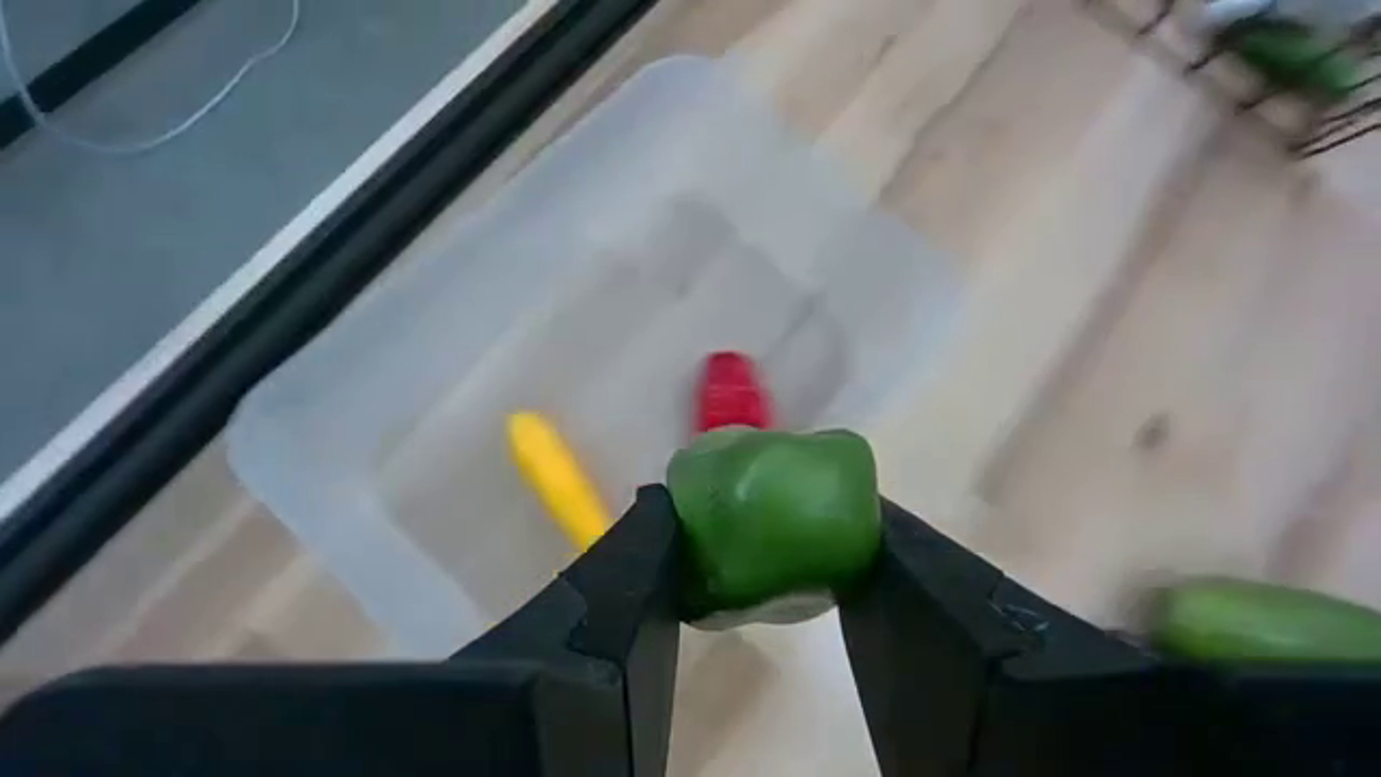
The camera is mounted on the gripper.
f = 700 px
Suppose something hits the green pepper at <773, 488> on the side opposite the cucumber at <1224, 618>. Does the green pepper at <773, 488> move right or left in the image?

right

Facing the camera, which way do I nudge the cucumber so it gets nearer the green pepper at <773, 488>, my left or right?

right

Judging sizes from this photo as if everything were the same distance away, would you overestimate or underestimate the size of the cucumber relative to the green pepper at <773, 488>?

underestimate

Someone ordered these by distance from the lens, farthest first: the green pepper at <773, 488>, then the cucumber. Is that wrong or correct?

wrong

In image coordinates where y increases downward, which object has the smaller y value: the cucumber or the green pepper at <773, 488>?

the green pepper

